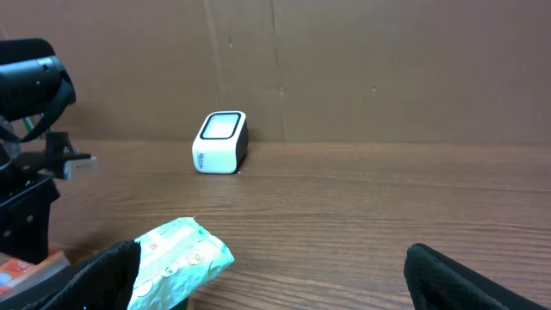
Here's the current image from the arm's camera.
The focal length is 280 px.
the pale green packet @ (186, 257) side relative to gripper (left/right): left
remaining stroke from the jaw tips to the pale green packet @ (186, 257) (millimetres): 93
sideways alignment to the small white barcode scanner @ (220, 143) (millimetres; count right as positive): -100
the small white barcode scanner @ (220, 143) depth value (millimetres): 522
Hand cam up/down from the tool axis for the pale green packet @ (186, 257): down
